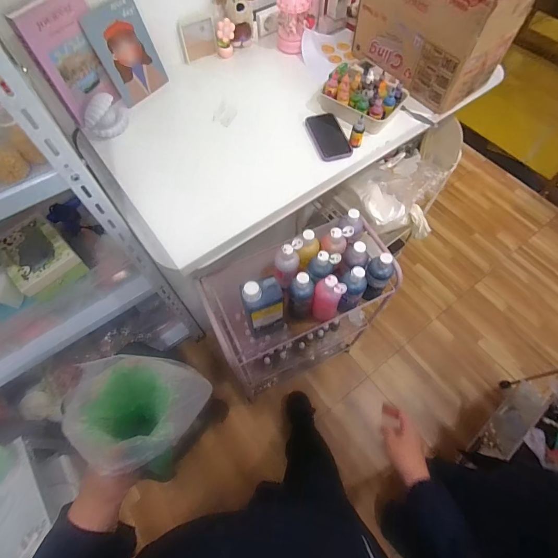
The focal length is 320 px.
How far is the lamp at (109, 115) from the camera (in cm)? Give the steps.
Edges: (105, 92), (105, 139)
True span ≈ 11.6 cm
Span in the image = 139 - 92 = 47 px
Depth = focal length · true span / span in the image = 320 · 11.6 / 47 = 79.0 cm
